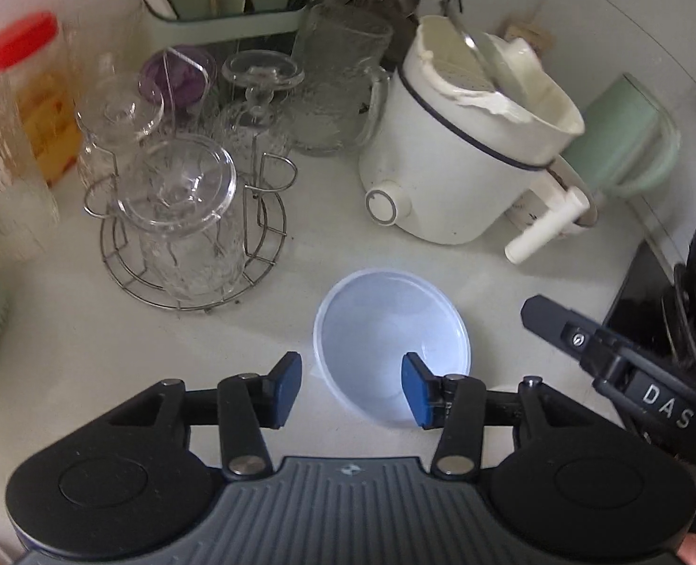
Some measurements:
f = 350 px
The estimated distance from the translucent white plastic bowl at (391,341) to pixel (326,116) is 22.9 centimeters.
The depth at the white electric pot at (457,162) is 26.2 centimeters.
The direct distance between the white electric pot at (457,162) and pixel (390,132) works out to 6.9 centimeters.
